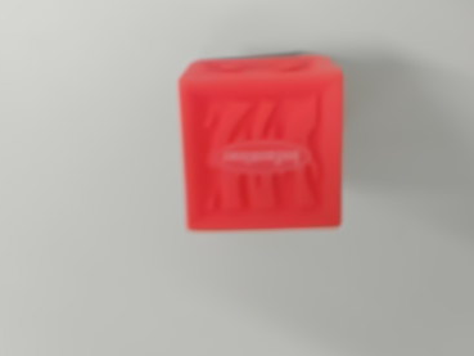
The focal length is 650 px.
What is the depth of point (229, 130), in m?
0.22
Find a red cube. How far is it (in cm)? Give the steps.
Pixel: (261, 116)
Edge pixels: (184, 144), (341, 139)
Size in the image = sqrt((341 - 184)^2 + (144 - 139)^2) = 157 px
Physical size: about 5.3 cm
Distance = focal length * physical size / size in the image = 650 * 5.3 / 157 = 21.9 cm
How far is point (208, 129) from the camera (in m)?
0.22
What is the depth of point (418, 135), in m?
0.33
